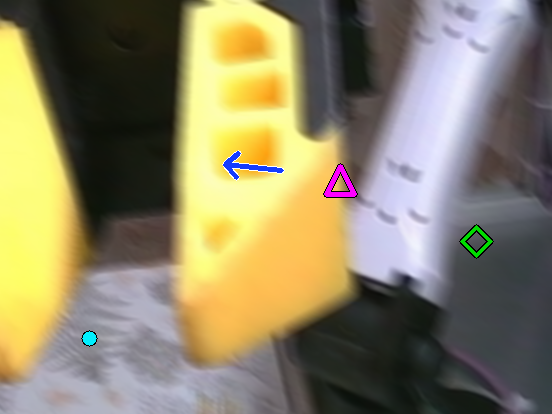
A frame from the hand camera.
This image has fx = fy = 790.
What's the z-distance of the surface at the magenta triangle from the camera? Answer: approximately 13 cm
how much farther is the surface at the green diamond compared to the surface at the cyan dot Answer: approximately 11 cm
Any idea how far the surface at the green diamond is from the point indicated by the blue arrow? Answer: approximately 68 cm
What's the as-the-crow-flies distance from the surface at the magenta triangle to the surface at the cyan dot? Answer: approximately 58 cm
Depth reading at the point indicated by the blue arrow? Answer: approximately 13 cm
